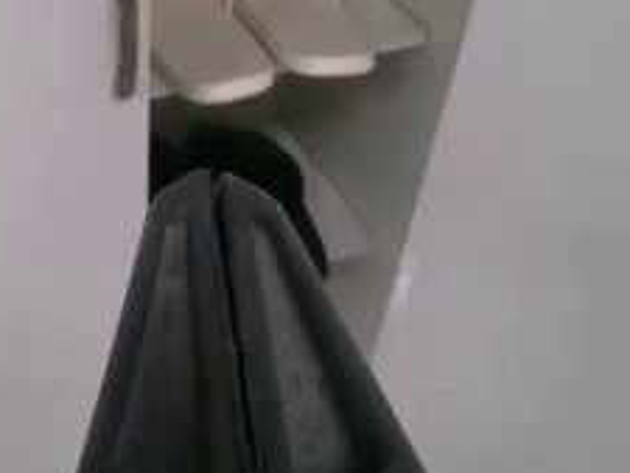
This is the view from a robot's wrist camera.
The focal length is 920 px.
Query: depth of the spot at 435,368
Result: Somewhere near 83.3 centimeters.
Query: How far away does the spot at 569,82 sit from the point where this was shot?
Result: The camera is 62.7 centimeters from the spot at 569,82.
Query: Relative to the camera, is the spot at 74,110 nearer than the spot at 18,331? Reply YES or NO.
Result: YES
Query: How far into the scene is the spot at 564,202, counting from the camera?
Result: The spot at 564,202 sits about 68.3 centimeters away.
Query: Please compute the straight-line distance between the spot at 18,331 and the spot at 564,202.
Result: I get 38.6 centimeters.
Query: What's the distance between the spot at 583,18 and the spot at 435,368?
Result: approx 34.5 centimeters
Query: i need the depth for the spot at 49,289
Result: The spot at 49,289 sits about 58.0 centimeters away.
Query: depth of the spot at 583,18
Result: The spot at 583,18 sits about 59.9 centimeters away.
